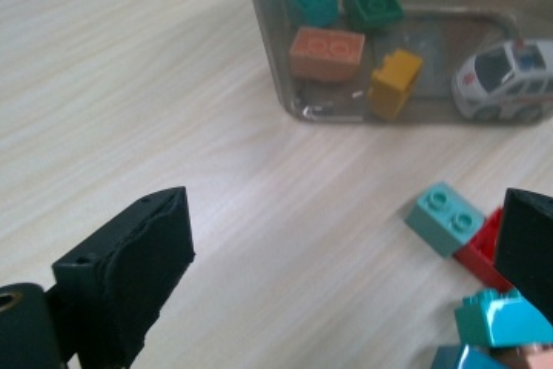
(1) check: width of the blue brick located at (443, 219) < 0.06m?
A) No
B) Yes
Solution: B)
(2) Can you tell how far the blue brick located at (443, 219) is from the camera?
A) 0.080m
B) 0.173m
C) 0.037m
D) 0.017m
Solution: B)
